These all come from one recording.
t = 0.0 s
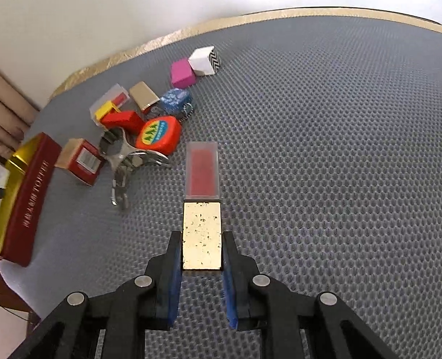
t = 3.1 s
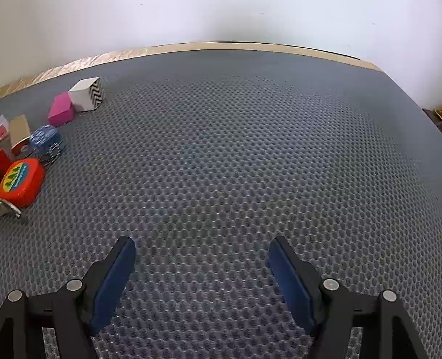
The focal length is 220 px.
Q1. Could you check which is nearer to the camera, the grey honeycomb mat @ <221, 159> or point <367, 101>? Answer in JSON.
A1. {"value": "grey honeycomb mat @ <221, 159>"}

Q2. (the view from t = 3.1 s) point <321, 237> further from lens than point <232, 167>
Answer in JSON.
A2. {"value": false}

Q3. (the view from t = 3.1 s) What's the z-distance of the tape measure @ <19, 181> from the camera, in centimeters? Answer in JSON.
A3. {"value_cm": 14.2}

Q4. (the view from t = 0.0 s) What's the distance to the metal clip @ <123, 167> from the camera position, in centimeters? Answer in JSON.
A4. {"value_cm": 21.7}

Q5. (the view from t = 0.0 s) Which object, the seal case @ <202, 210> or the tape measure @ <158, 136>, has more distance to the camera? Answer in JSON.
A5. {"value": "tape measure"}

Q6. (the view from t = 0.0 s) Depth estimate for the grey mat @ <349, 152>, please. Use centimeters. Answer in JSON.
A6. {"value_cm": 14.8}

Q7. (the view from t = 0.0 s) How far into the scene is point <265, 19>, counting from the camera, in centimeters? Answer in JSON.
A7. {"value_cm": 30.4}

